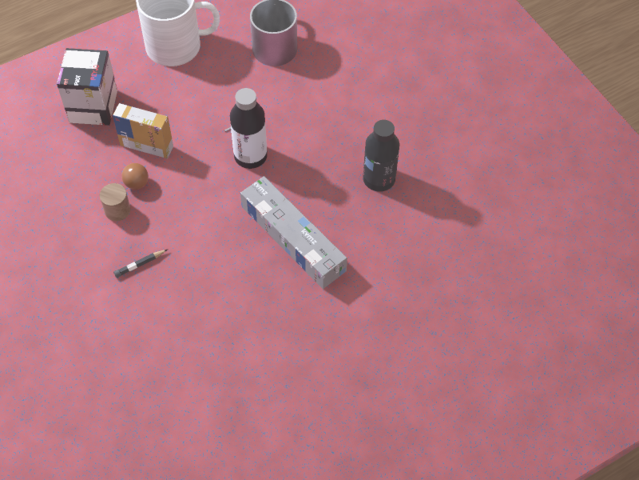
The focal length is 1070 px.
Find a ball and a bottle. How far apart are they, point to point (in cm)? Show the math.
Ball: pixel (135, 176), depth ≈ 158.9 cm
Bottle: pixel (381, 157), depth ≈ 154.5 cm
Offset across the image ≈ 36.4 cm
Depth offset = 158.9 - 154.5 = 4.4 cm
Straight-line distance = √(offset across the image² + depth offset²) = √(36.4² + 4.4²) = 36.7 cm
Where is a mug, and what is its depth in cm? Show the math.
Pixel: (173, 33)
Edge pixels: (142, 33), (211, 33)
Span in the image = 211 - 142 = 69 px
Physical span ≈ 11.6 cm
Depth = focal length · physical span / span in the image = 1070 · 11.6 / 69 = 179.9 cm
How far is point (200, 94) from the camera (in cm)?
171.5
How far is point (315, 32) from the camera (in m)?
1.78
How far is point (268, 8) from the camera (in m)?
1.73
